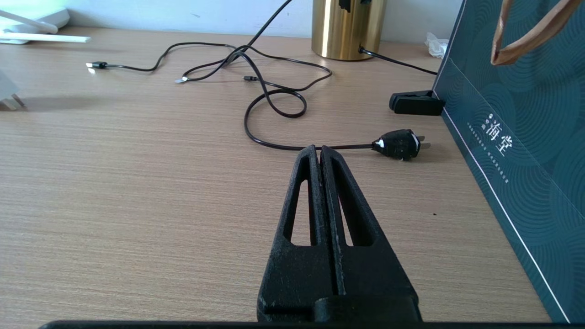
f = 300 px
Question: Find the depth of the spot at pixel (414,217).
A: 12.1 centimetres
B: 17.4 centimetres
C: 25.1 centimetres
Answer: C

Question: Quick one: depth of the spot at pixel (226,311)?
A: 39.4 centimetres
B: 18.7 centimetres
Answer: B

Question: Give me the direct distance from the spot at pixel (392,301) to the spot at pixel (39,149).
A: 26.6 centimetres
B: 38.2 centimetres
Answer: B

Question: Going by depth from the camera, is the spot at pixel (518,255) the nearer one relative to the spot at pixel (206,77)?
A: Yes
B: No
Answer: A

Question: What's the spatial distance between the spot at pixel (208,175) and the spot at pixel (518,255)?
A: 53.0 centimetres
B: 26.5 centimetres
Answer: B

